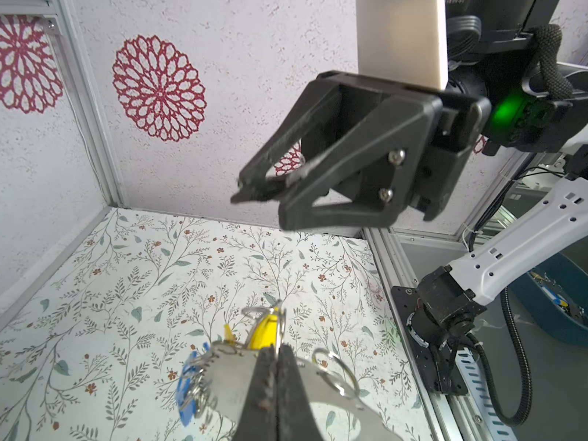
i need the depth for the spot at pixel x=194, y=282
Measure in mm. Leave out the unit. 511
Say the depth of the spot at pixel x=372, y=125. Measure in mm. Leave out the unit. 118
Estimate the distance from the camera to the spot at pixel x=466, y=344. Measure in mm. Leave out the unit. 516
Guess how far the spot at pixel x=443, y=325 is from the lens. Measure in mm. Leave out the unit. 433
Quick sanity check: the spot at pixel x=526, y=61 more than 400 mm out from the camera? no
Estimate the distance that separates the spot at pixel x=443, y=325 and the spot at pixel x=194, y=282. Measure in mm. Leave out the unit. 467
Depth reading at the spot at pixel x=160, y=294, in mm? Leave out the unit. 476
Quick check: how far is the spot at pixel x=526, y=61 from the spot at pixel x=372, y=125, in mm? Leave out the unit. 146
